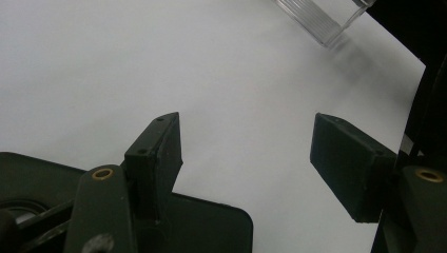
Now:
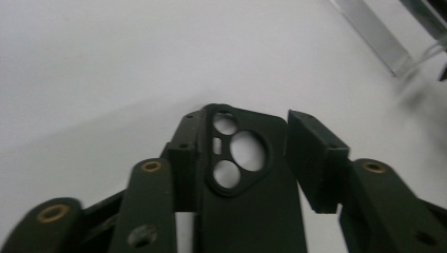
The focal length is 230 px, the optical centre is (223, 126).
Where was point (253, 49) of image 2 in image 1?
[173, 31]
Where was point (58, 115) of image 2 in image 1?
out of view
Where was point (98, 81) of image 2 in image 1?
[2, 70]
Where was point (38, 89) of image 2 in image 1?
out of view
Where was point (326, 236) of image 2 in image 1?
[252, 190]
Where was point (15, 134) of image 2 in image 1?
out of view
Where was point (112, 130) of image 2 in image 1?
[18, 112]
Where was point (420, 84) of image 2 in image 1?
[352, 52]
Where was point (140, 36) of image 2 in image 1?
[50, 27]
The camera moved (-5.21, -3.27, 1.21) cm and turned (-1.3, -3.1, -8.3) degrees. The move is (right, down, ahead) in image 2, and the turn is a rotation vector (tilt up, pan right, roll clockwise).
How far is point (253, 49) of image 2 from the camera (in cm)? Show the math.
Same point in image 1: (173, 31)
Lens distortion: small
With the camera's turn undone = (173, 31) rotated by (1.3, 3.1, 8.3) degrees = (200, 20)
Shift in x = 200 - 253 = -53 px
Pixels from centre = 200 - 223 = -23 px
Depth = (focal length * move right - pixels from centre * move ahead) / shift = (230 * (-5.21) - (-23) * 1.21) / (-53) = (-1198.3 - (-27.83)) / (-53) = -1170.47 / (-53) = 22.1 cm
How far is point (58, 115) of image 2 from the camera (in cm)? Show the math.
Same point in image 1: out of view, so can't triangulate
Estimated depth ~ 13.0 cm
